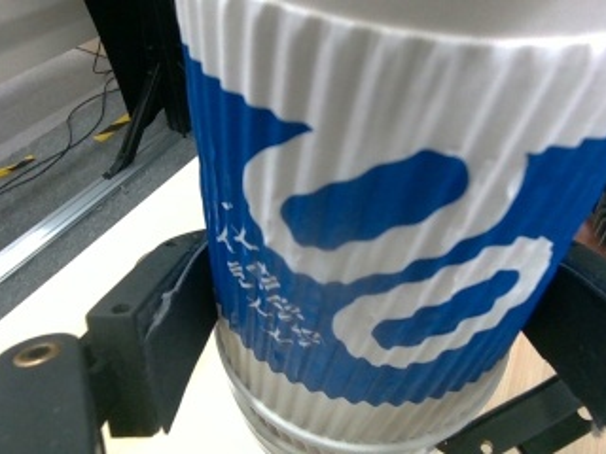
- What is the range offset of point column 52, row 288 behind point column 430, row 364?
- approximately 38 cm
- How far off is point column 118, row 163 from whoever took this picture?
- approximately 151 cm
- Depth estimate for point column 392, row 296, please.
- approximately 5 cm
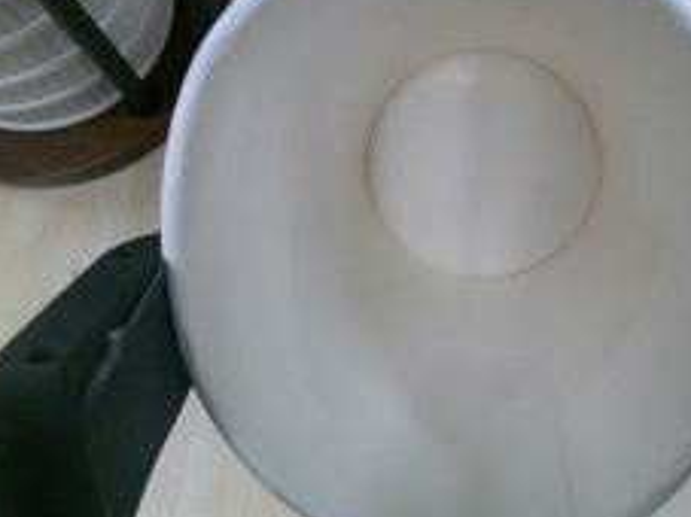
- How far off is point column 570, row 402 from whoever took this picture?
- approximately 9 cm
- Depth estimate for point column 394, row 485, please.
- approximately 9 cm
